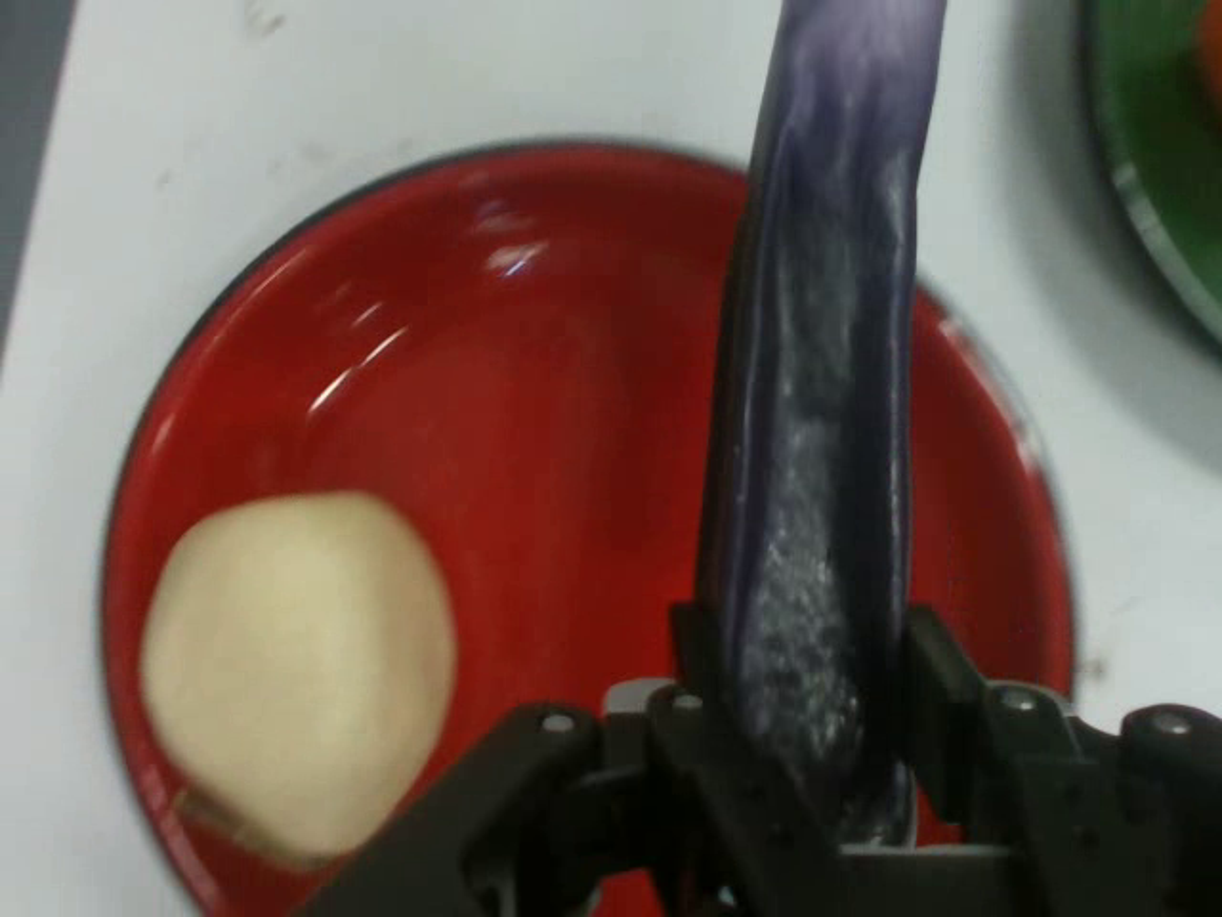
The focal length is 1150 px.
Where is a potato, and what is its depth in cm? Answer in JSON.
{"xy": [296, 669], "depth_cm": 26.4}
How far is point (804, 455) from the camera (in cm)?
18.0
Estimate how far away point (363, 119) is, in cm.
33.0
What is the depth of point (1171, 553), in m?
0.305
